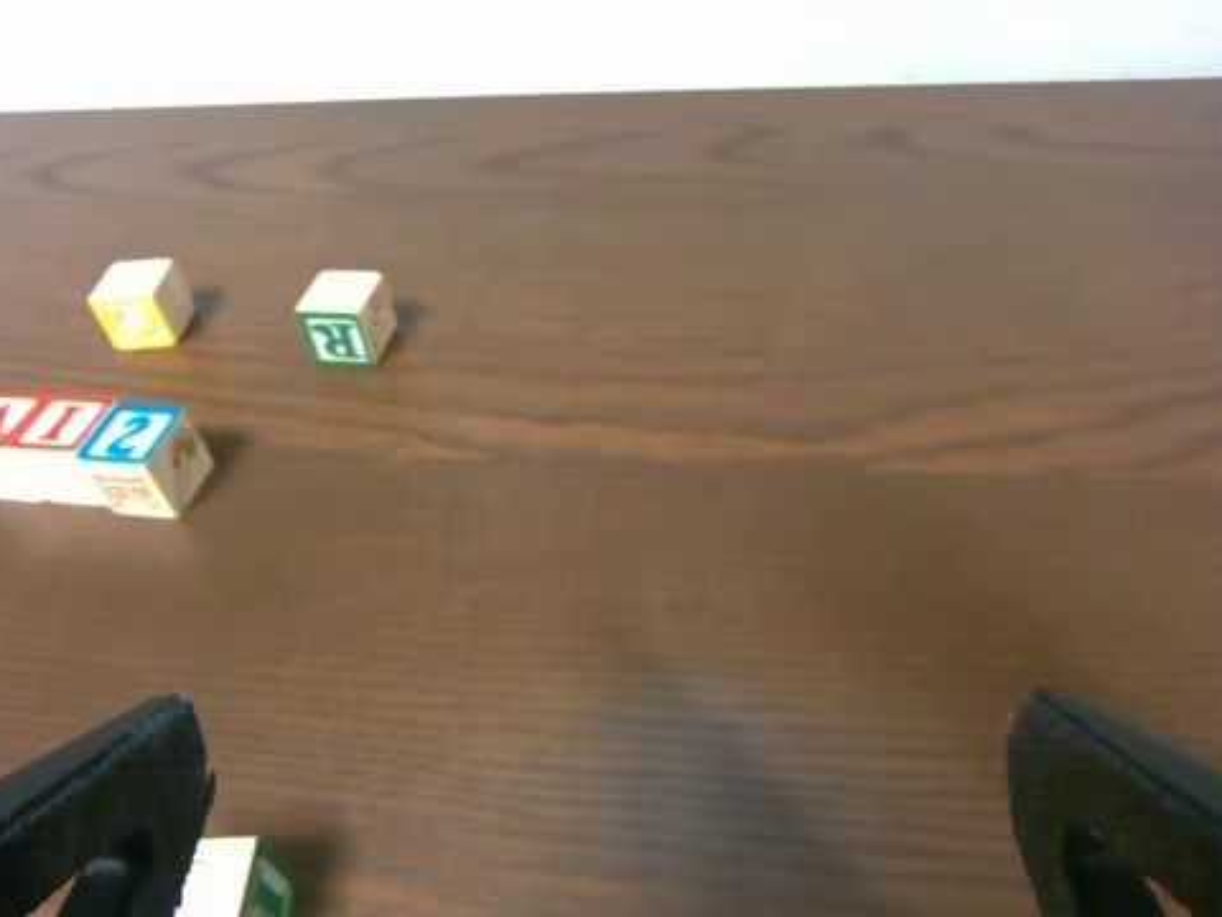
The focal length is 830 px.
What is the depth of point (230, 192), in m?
0.495
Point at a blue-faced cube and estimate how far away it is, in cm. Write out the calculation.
Location: (146, 457)
Edges: (115, 406), (179, 513)
Size in the image = √((179 − 115)² + (513 − 406)²) = 125 px
True size ≈ 4.7 cm
Depth = focal length × true size / size in the image = 830 × 4.7 / 125 = 31.2 cm
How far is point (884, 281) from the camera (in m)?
0.379
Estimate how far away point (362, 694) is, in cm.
25.2
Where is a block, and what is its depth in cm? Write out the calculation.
Location: (342, 309)
Edges: (296, 318), (395, 318)
Size in the image = 395 − 296 = 99 px
True size ≈ 4.2 cm
Depth = focal length × true size / size in the image = 830 × 4.2 / 99 = 35.2 cm
